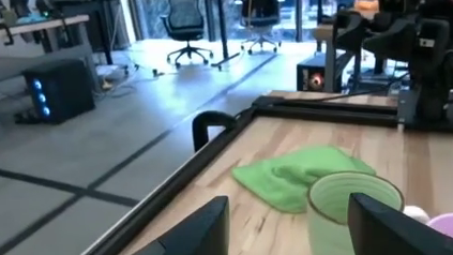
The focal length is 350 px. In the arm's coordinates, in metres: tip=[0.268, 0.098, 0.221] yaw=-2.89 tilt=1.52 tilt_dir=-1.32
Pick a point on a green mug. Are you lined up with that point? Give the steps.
Green mug: at (331, 189)
Where the gripper would land if lowered straight down: below the image
Error right in the image: about 0.062 m
Error up in the image: about 0.222 m
Image right, in the arm's axes = (cos(yaw), sin(yaw)) = (cos(-2.89), sin(-2.89)) = (-0.969, -0.249)
Image up, in the arm's axes = (-sin(yaw), cos(yaw)) = (0.249, -0.969)
Move = error right * image right + error up * image up = 0.062 * (-0.969, -0.249) + 0.222 * (0.249, -0.969) = (-0.005, -0.231) m
Goal = tip + move = (0.268, 0.098) + (-0.005, -0.231) = (0.263, -0.133) m
Length of the move = sqrt((-0.005)^2 + (-0.231)^2) = 0.231 m
Lined up (within 0.02 m)? 0.231 >= 0.02, so no
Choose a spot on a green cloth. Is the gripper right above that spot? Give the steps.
Green cloth: at (278, 178)
Where the gripper would land if lowered straight down: below the image
Error right in the image: about 0.014 m
Error up in the image: about 0.349 m
Image right, in the arm's axes = (cos(yaw), sin(yaw)) = (cos(-2.89), sin(-2.89)) = (-0.969, -0.249)
Image up, in the arm's axes = (-sin(yaw), cos(yaw)) = (0.249, -0.969)
Move = error right * image right + error up * image up = 0.014 * (-0.969, -0.249) + 0.349 * (0.249, -0.969) = (0.073, -0.342) m
Goal = tip + move = (0.268, 0.098) + (0.073, -0.342) = (0.341, -0.244) m
Length of the move = sqrt(0.073^2 + (-0.342)^2) = 0.350 m
Lined up (within 0.02 m)? 0.350 >= 0.02, so no
